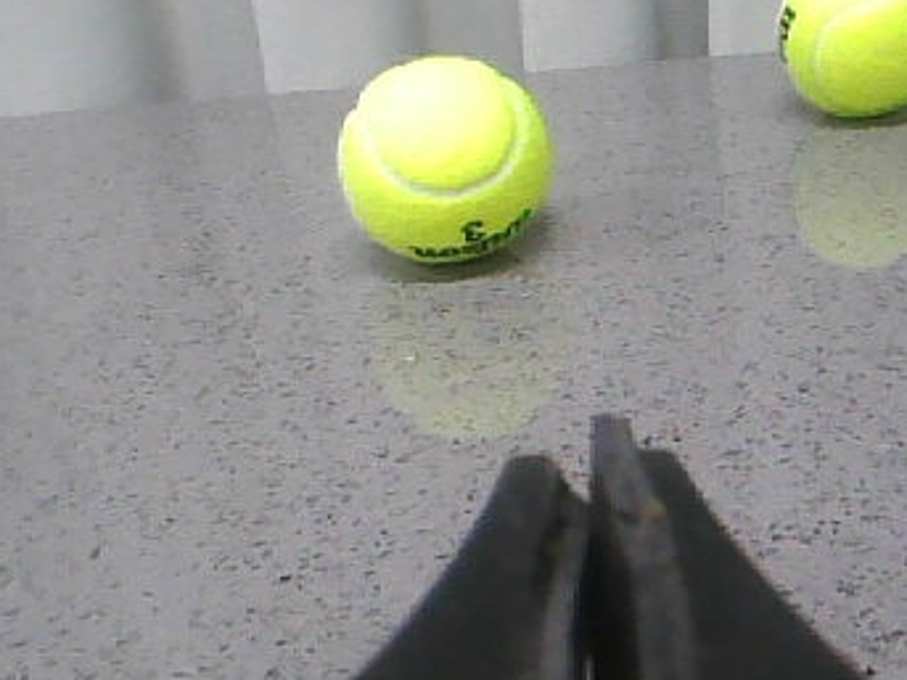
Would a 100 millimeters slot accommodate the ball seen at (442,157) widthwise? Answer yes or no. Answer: Yes
